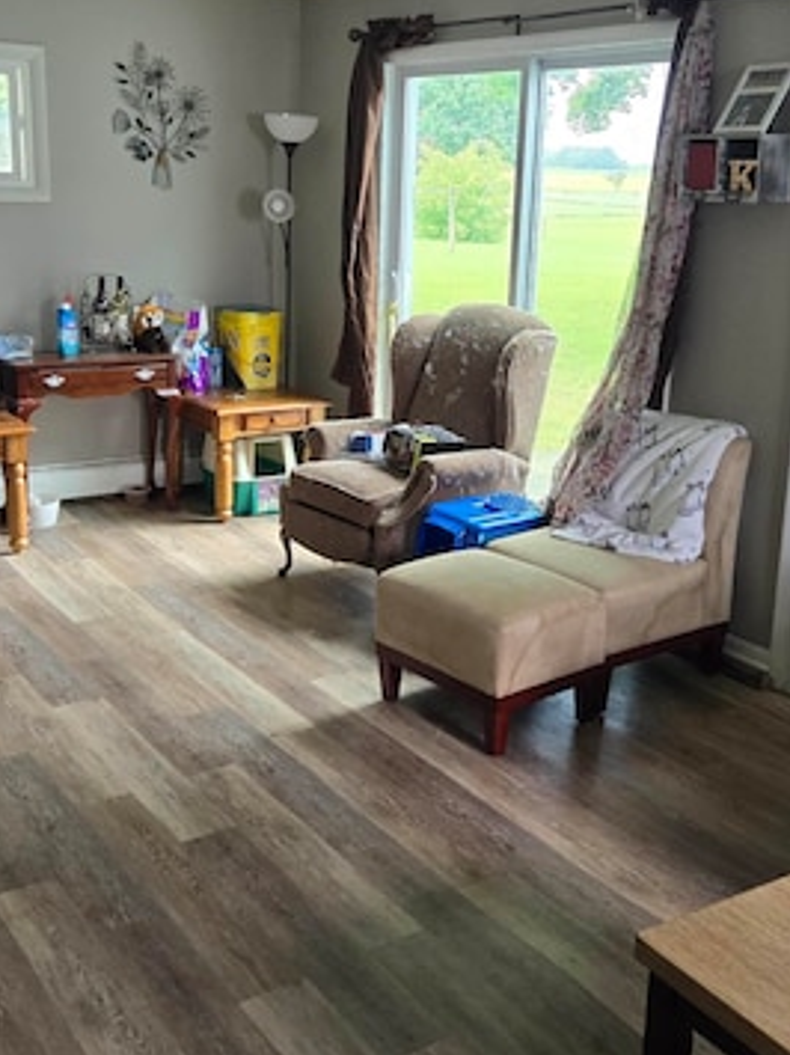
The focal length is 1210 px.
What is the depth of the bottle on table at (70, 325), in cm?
536.3
